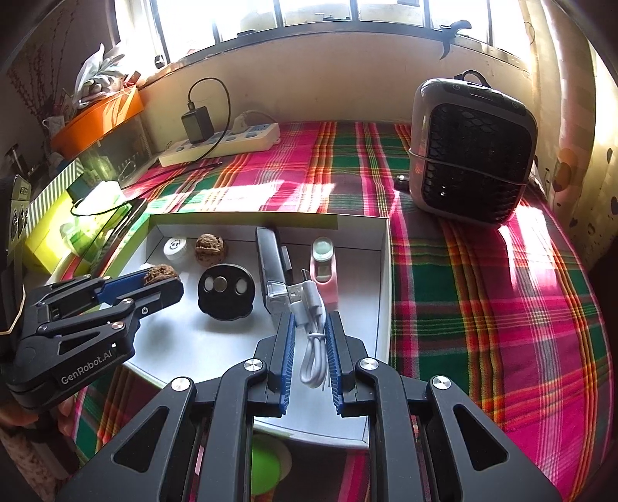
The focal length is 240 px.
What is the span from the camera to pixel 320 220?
18.1 cm

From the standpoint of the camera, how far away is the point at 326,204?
0.793 feet

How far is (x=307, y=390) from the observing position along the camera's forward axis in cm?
12.8

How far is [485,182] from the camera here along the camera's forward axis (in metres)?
0.152

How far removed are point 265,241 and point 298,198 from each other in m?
0.099

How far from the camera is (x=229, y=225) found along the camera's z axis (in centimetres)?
20.4

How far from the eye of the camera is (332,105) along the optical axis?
0.402 m

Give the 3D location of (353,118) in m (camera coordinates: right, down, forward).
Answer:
(0.095, -0.284, 0.416)

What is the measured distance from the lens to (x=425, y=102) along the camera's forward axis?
14.2 centimetres

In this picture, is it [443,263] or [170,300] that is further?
[443,263]

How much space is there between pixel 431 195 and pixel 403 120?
1.010 ft

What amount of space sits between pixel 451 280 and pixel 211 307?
7.33 inches

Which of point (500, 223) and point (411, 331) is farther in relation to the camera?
point (500, 223)

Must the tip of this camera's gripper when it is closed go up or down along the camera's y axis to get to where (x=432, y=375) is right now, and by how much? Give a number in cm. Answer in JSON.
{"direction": "down", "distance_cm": 3.7}

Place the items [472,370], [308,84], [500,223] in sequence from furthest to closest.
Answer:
[308,84], [500,223], [472,370]

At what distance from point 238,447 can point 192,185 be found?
354 mm

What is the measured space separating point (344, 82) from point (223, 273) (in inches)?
16.56

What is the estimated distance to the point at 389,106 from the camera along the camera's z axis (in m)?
0.378

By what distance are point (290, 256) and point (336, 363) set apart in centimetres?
12.7

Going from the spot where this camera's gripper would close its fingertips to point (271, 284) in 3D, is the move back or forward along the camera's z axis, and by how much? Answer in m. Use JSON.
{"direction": "forward", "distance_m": 0.020}

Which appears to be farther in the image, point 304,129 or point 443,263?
point 304,129

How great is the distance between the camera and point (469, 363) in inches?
4.75

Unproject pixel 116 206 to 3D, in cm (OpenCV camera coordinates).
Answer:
(-31.9, -8.8, 29.5)

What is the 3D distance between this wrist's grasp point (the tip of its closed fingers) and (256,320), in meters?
0.051

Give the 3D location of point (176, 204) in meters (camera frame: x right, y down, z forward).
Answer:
(-0.181, -0.075, 0.288)

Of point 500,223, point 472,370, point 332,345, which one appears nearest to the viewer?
point 332,345

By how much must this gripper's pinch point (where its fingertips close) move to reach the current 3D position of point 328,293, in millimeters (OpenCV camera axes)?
(13, -14, 25)
